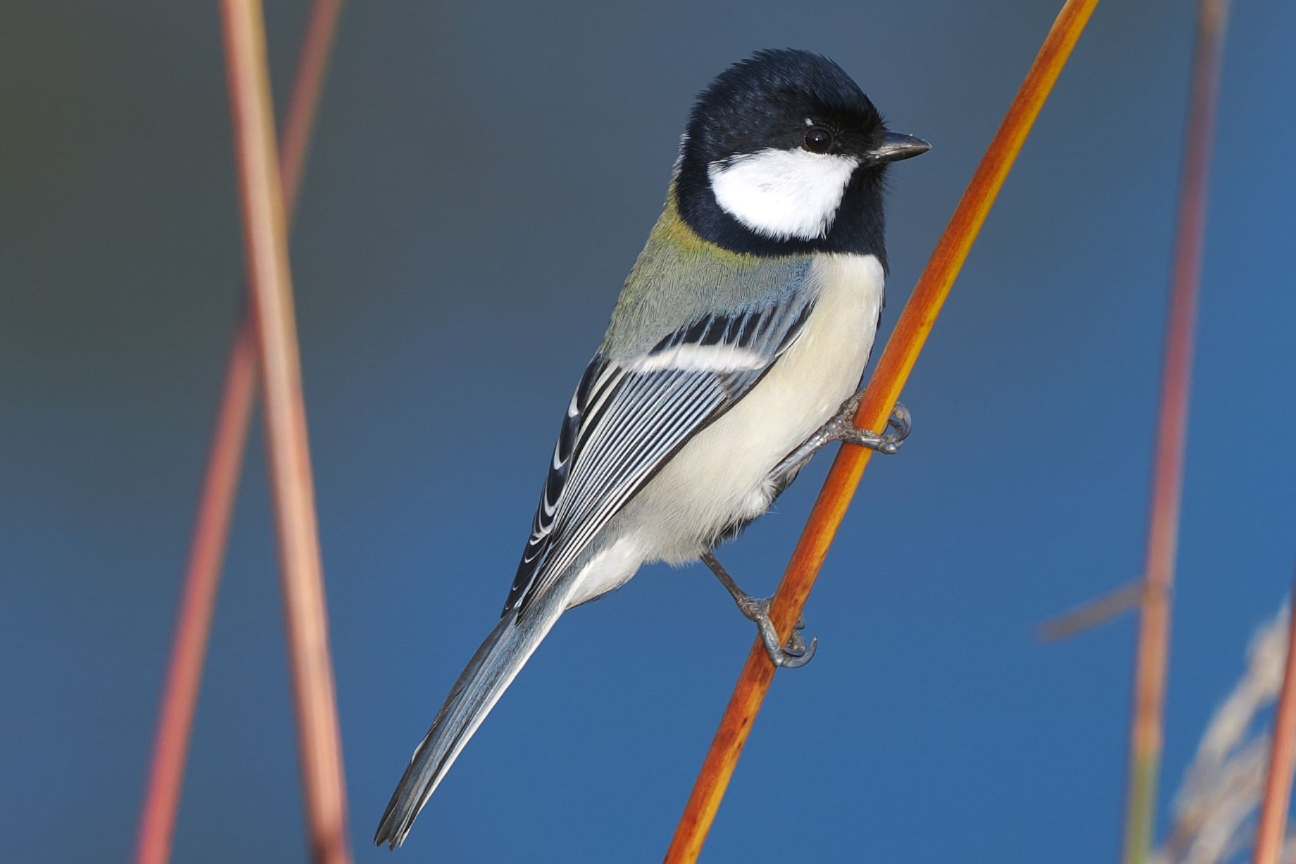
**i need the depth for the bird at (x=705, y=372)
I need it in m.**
0.244 m

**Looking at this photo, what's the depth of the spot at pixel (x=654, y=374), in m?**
0.246 m

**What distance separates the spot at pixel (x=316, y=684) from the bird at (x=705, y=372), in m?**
0.117 m

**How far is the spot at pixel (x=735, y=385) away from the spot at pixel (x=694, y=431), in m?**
0.009 m

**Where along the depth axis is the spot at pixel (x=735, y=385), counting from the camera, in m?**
0.243 m

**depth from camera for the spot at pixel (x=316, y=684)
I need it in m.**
0.136 m

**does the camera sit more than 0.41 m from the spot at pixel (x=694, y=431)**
no

